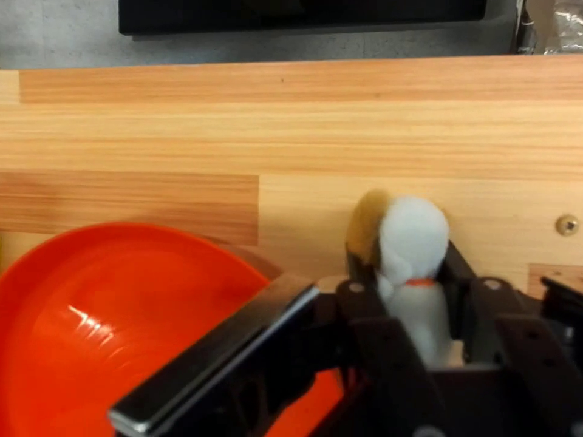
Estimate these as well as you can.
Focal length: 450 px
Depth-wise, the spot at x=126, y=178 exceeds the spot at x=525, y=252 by 1.7 inches.
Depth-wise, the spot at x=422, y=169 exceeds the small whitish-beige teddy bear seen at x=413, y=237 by 1.2 inches.
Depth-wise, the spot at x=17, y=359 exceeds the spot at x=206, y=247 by 1.5 inches.
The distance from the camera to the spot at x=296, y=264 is 7.6 inches.
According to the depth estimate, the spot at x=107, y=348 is 8.6 inches from the camera.
